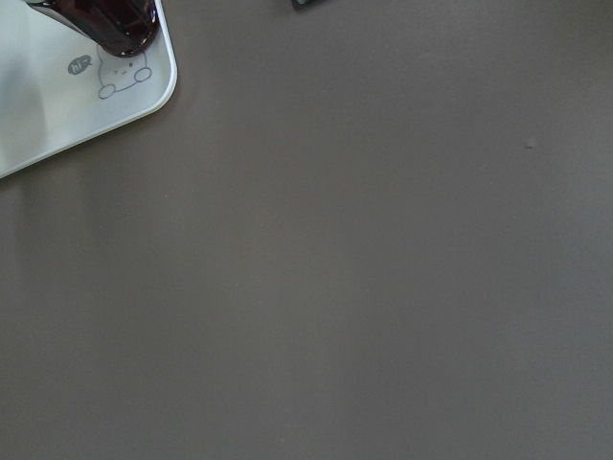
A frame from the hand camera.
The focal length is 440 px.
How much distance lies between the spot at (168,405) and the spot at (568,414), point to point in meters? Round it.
0.31
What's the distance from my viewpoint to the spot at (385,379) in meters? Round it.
0.33
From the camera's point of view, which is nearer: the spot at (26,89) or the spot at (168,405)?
spot at (168,405)
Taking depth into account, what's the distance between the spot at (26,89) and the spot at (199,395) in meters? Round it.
0.35
